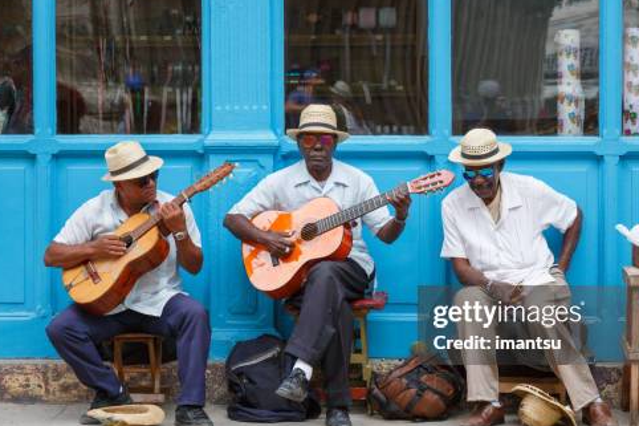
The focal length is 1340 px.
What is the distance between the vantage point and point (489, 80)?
7090 millimetres

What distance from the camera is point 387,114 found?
7.08 m

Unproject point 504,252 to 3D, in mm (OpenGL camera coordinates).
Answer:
(890, -191, -6431)

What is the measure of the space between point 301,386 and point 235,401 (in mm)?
564

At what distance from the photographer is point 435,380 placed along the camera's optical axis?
639cm

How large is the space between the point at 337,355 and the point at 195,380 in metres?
0.66

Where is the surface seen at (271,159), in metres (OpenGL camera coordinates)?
(-0.25, 0.27, -6.82)

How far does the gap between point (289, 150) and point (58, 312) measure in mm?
1436

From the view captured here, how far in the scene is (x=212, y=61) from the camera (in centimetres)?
682

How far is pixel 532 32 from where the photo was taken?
23.4 feet

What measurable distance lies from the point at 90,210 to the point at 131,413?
3.27 feet

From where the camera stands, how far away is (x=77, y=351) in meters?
6.25

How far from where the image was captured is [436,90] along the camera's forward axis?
6.95 metres

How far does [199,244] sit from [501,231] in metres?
1.45

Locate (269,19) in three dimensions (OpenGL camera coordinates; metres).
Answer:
(-0.25, 0.98, -6.82)

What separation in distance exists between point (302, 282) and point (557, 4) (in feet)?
6.84

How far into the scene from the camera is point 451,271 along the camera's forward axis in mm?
6918

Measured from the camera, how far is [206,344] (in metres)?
6.24
